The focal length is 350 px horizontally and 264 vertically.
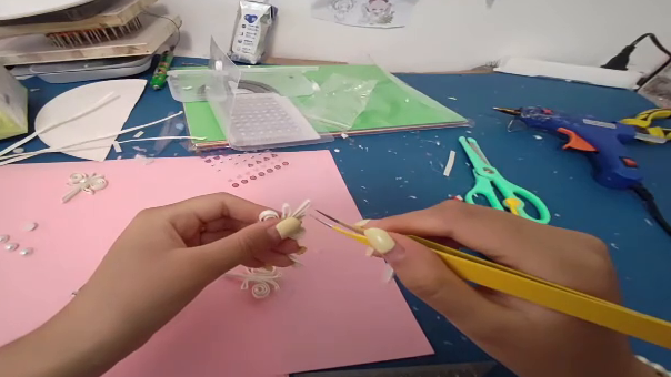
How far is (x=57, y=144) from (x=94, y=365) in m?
0.253

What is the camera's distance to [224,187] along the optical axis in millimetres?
283

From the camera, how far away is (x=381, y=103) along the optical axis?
0.408 meters

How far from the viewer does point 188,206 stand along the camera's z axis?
163mm

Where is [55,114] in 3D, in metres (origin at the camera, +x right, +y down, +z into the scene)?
(-0.277, -0.096, 0.293)

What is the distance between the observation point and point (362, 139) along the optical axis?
0.366 meters

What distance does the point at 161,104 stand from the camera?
1.133ft

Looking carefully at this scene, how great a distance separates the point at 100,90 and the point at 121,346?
14.00 inches

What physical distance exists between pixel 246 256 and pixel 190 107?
26.1cm

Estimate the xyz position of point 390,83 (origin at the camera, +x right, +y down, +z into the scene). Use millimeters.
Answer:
(71, -183, 464)

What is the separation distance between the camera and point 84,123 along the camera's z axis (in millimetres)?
296

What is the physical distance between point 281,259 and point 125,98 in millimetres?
308

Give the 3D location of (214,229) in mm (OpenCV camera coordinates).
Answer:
(-65, 30, 186)

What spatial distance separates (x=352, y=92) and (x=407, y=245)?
0.947ft

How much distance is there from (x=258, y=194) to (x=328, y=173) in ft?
0.232

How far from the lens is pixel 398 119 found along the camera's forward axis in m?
0.386

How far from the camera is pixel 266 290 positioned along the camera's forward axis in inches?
8.79

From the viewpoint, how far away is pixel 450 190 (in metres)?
0.341
